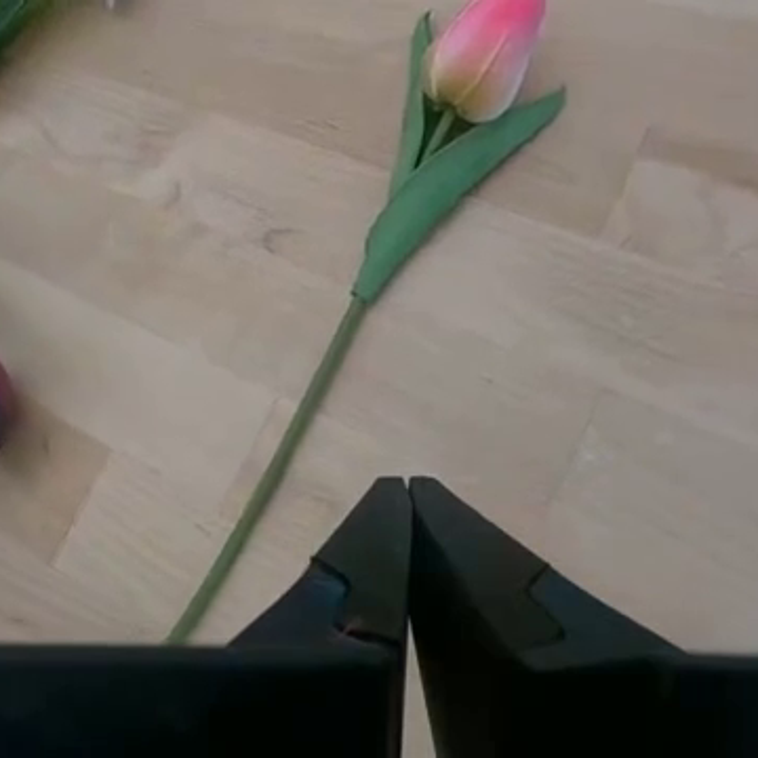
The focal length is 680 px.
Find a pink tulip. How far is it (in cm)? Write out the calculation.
Location: (489, 53)
Endpoints: (437, 36), (524, 67)
Span in pixels = √((524 - 437)² + (67 - 36)²) = 92 px
True span ≈ 3.1 cm
Depth = focal length × true span / span in pixels = 680 × 3.1 / 92 = 22.9 cm
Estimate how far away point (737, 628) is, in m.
0.190
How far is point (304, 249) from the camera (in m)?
0.257
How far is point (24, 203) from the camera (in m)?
0.300
